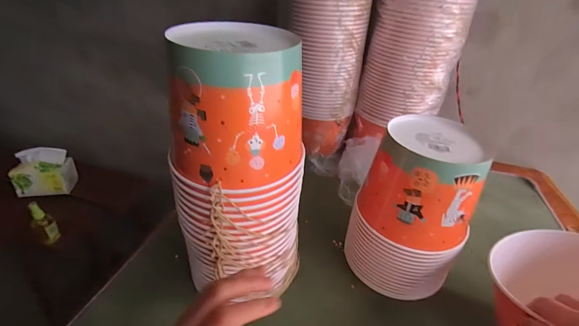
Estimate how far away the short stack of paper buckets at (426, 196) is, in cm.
43.8
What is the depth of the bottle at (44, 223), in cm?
73.8
